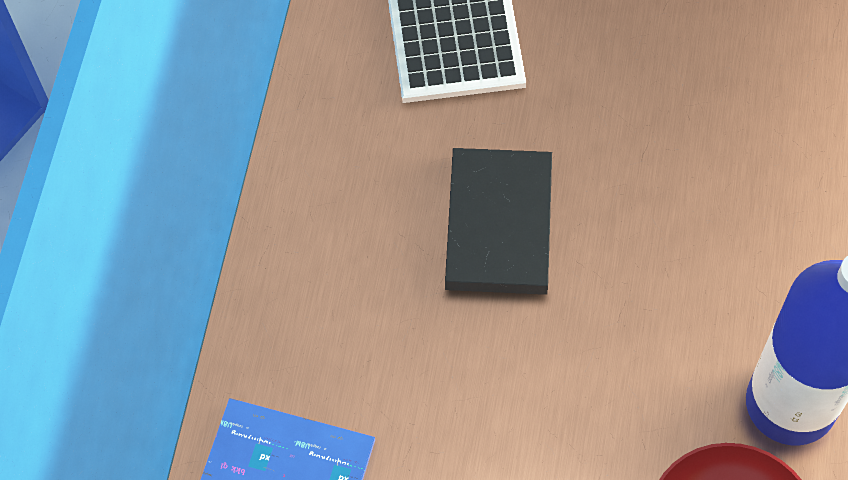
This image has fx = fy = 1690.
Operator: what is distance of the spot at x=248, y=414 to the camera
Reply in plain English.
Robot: Looking through the camera, the spot at x=248, y=414 is about 5.3 feet away.
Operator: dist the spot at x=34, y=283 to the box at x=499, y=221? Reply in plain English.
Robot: Measured point to point, the spot at x=34, y=283 and the box at x=499, y=221 are 1.5 feet apart.
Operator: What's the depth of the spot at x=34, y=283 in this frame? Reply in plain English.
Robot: The spot at x=34, y=283 appears at a camera distance of 5.1 feet.
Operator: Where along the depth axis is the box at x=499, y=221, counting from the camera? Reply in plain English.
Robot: The camera depth at the box at x=499, y=221 is 5.5 feet.
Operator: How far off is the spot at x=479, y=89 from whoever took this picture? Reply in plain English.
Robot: The spot at x=479, y=89 lies at roughly 5.8 feet from the camera.
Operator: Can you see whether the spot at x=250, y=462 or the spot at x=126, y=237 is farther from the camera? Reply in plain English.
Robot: Out of the spot at x=250, y=462 and the spot at x=126, y=237, the one further from the camera is the spot at x=126, y=237.
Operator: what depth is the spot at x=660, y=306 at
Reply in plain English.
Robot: In this image, the depth of the spot at x=660, y=306 is roughly 5.5 feet.
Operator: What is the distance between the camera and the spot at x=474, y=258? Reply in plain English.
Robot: The spot at x=474, y=258 lies at roughly 5.5 feet from the camera.
